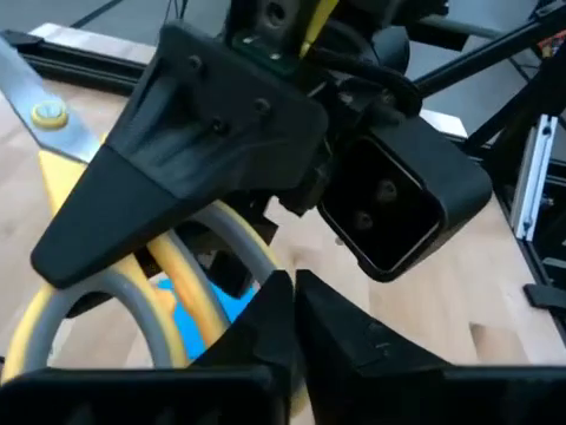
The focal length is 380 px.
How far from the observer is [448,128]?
585mm

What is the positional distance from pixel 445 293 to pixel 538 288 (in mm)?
102

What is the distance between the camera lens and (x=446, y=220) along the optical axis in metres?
0.124

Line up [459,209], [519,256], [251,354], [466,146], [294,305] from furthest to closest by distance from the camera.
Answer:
[466,146]
[519,256]
[459,209]
[294,305]
[251,354]

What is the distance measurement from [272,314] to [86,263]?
45 millimetres

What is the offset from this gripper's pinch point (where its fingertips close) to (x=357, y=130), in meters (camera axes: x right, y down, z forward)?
(0.025, -0.049, 0.027)

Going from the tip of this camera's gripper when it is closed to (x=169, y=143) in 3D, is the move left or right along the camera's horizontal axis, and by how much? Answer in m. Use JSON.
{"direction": "left", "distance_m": 0.032}

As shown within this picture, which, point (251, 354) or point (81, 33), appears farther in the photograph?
point (81, 33)

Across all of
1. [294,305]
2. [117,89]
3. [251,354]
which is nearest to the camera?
[251,354]

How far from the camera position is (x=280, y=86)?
10.4cm

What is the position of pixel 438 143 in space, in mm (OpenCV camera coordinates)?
(54, -24, 139)

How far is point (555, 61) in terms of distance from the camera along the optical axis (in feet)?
1.497

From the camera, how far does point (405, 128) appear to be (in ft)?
0.455

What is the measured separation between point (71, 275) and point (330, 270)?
29.6 centimetres

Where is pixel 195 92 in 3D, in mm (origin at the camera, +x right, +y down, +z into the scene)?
(-25, -34, 107)

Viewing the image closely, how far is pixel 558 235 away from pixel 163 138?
0.674 metres

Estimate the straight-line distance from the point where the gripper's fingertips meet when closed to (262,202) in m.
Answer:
0.044

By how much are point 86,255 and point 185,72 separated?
0.057m

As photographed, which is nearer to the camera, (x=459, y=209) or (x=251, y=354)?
(x=251, y=354)

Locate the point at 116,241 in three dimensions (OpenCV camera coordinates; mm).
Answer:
(-40, 7, 88)

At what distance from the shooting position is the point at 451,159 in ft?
0.446

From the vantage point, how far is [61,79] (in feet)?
1.621

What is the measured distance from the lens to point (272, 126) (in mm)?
108

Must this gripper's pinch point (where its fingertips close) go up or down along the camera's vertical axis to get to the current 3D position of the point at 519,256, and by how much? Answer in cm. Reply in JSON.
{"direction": "down", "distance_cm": 2.8}

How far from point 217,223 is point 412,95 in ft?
0.275

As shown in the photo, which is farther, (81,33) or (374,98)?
(81,33)

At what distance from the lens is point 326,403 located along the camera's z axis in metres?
0.074
